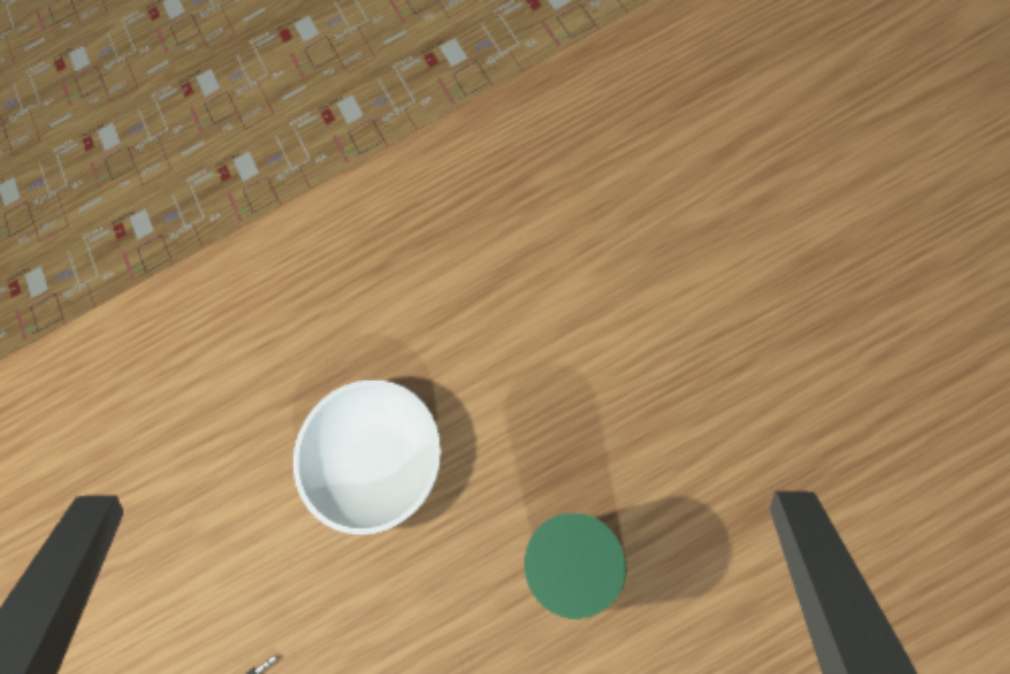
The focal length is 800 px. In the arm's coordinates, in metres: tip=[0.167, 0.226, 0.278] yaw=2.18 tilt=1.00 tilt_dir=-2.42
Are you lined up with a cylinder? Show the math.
Cylinder: pixel (575, 565)
Spot straight below the gripper: (577, 553)
Gap right in the picture: about -0.001 m
Gap up in the picture: about -0.005 m
Picture right, in the arm's axes = (cos(yaw), sin(yaw)) = (cos(2.18), sin(2.18)) = (-0.572, 0.820)
Picture up, in the arm's axes = (-sin(yaw), cos(yaw)) = (-0.820, -0.572)
Move = gap right * picture right + gap up * picture up = -0.001 * (-0.572, 0.820) + (-0.005) * (-0.820, -0.572) = (0.005, 0.002) m
Goal = tip + move = (0.167, 0.226) + (0.005, 0.002) = (0.172, 0.228) m
Distance to move = sqrt(0.005^2 + 0.002^2) = 0.005 m
Lined up (within 0.02 m)? 0.005 < 0.02, so yes
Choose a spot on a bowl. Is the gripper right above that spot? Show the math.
Bowl: pixel (367, 456)
Spot straight below the gripper: (577, 553)
Gap right in the picture: about -0.130 m
Gap up in the picture: about 0.059 m
Picture right, in the arm's axes = (cos(yaw), sin(yaw)) = (cos(2.18), sin(2.18)) = (-0.572, 0.820)
Picture up, in the arm's axes = (-sin(yaw), cos(yaw)) = (-0.820, -0.572)
Move = gap right * picture right + gap up * picture up = -0.130 * (-0.572, 0.820) + 0.059 * (-0.820, -0.572) = (0.026, -0.140) m
Goal = tip + move = (0.167, 0.226) + (0.026, -0.140) = (0.193, 0.086) m
Distance to move = sqrt(0.026^2 + (-0.140)^2) = 0.142 m
Lined up (within 0.02 m)? 0.142 >= 0.02, so no
